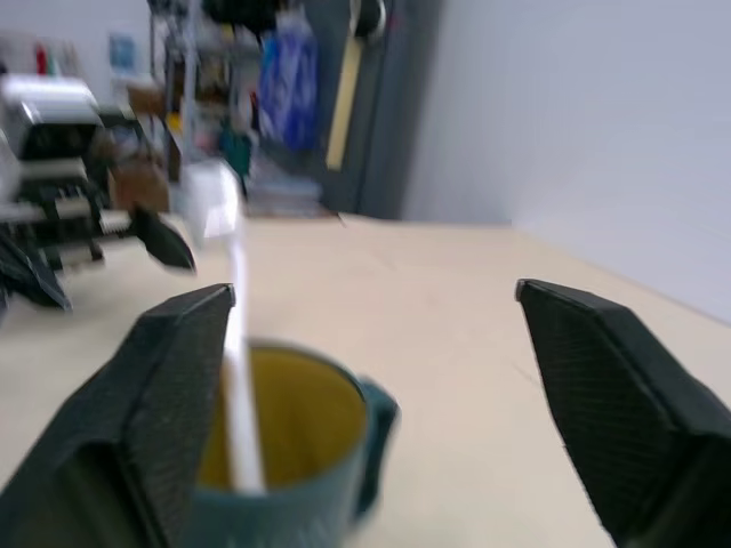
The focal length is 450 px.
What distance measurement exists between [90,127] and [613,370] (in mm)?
288

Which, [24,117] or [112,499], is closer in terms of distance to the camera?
[112,499]

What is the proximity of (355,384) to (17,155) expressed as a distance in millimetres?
230

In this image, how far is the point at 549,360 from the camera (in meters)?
0.086

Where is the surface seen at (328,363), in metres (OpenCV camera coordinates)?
(-0.012, 0.035, 0.175)

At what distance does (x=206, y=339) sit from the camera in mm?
79

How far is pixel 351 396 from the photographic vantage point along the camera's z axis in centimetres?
16.9

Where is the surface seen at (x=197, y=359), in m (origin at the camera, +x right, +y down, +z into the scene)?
(-0.027, 0.014, 0.074)

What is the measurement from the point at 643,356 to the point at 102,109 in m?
0.295

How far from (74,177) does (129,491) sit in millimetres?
270

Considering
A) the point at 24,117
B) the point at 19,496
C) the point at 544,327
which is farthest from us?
the point at 24,117

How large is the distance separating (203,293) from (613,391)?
0.073m

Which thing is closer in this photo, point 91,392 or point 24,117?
point 91,392

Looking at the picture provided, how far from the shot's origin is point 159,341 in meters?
0.068

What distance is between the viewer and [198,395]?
75 millimetres

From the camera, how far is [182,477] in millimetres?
68

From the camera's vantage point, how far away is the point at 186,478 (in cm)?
6.9

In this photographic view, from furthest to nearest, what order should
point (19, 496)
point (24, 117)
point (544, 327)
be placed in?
point (24, 117)
point (544, 327)
point (19, 496)

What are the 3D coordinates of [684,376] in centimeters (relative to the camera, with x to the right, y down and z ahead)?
(4.7, 1.5, 6.4)

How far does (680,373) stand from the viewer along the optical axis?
6.4 cm

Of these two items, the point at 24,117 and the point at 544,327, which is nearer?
the point at 544,327

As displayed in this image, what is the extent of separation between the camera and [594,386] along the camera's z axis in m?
0.069
